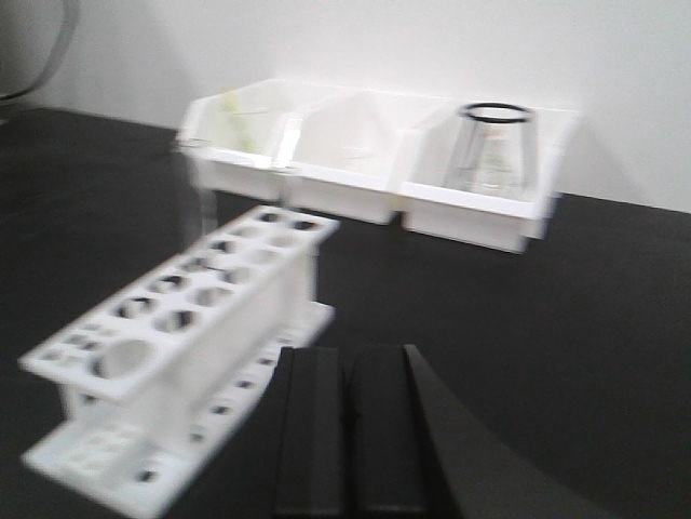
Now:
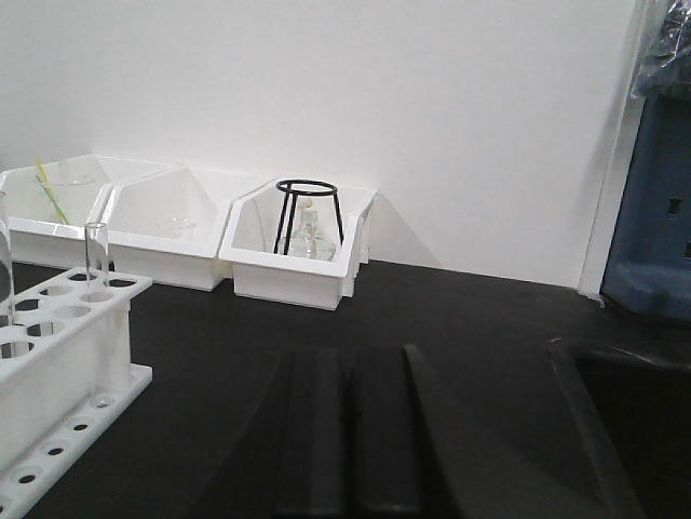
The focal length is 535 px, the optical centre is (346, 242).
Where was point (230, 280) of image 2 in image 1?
[404, 214]
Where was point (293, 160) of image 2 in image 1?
[477, 79]
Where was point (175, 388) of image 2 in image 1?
[353, 330]
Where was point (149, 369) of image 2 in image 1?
[332, 308]
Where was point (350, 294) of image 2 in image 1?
[538, 236]
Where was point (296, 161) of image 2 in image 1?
[482, 80]
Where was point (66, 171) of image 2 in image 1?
[251, 97]
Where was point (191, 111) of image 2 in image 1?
[369, 29]
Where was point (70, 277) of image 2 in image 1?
[259, 217]
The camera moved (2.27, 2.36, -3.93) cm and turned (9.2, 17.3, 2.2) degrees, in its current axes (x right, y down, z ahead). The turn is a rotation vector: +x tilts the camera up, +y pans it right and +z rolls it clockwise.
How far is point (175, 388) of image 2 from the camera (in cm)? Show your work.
Match in image 1: (353, 330)
Lens distortion: small
Without the rotation = (353, 330) rotated by (-9.2, -17.3, -2.2) degrees = (189, 431)
Shift in y = 431 - 388 = 43 px
Pixels from centre = 431 - 242 = 189 px
Depth = (focal length * move down - pixels from centre * move ahead) / shift = (535 * 2.36 - 189 * (-3.93)) / 43 = (1262.6 - (-742.77)) / 43 = 2005.37 / 43 = 46.6 cm
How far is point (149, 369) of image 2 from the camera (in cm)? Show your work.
Match in image 1: (332, 308)
Lens distortion: small
Without the rotation = (332, 308) rotated by (-9.2, -17.3, -2.2) degrees = (165, 409)
Shift in y = 409 - 369 = 40 px
Pixels from centre = 409 - 242 = 167 px
Depth = (focal length * move down - pixels from centre * move ahead) / shift = (535 * 2.36 - 167 * (-3.93)) / 40 = (1262.6 - (-656.31)) / 40 = 1918.91 / 40 = 48.0 cm
